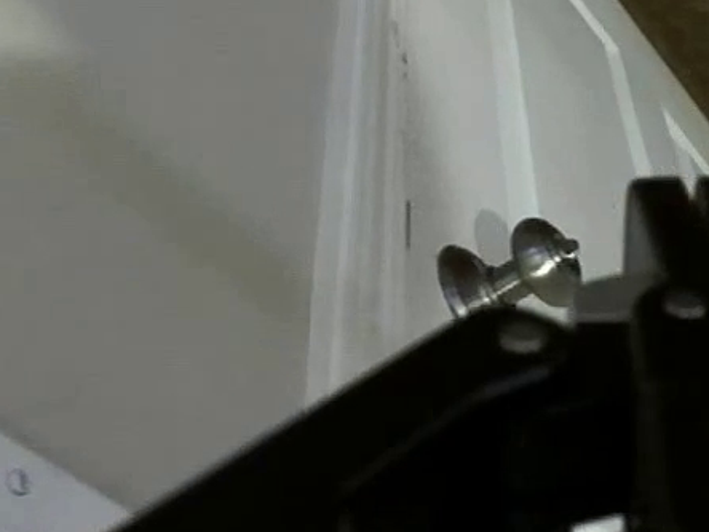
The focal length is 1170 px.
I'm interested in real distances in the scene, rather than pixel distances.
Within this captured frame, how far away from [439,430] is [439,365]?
1.1 centimetres

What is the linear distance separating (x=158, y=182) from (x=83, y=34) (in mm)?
65

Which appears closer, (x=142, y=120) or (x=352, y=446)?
(x=352, y=446)

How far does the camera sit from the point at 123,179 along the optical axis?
43.2 cm

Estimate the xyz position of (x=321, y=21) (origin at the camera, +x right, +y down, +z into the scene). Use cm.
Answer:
(-1.8, -13.5, 64.2)

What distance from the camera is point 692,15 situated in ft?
5.18

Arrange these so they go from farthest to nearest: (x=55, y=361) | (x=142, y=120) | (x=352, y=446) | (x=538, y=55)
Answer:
(x=538, y=55) → (x=142, y=120) → (x=55, y=361) → (x=352, y=446)

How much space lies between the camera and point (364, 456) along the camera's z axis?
104 mm

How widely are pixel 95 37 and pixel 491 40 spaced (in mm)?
522

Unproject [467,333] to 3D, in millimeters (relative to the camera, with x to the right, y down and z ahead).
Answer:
(12, 7, 121)

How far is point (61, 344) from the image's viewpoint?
14.52 inches

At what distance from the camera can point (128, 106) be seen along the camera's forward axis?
45.8 cm

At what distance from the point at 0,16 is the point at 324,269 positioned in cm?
16.7

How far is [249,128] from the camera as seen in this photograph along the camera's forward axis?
0.52 meters

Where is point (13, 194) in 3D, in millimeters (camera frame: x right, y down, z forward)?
(-106, -24, 384)

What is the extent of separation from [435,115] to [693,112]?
0.97 m

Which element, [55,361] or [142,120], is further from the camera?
[142,120]

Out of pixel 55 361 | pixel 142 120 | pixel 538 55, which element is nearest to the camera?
pixel 55 361

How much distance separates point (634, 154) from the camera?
1.16 metres

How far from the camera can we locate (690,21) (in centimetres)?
158.8

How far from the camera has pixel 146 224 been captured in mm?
430

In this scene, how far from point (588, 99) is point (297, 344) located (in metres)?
0.71
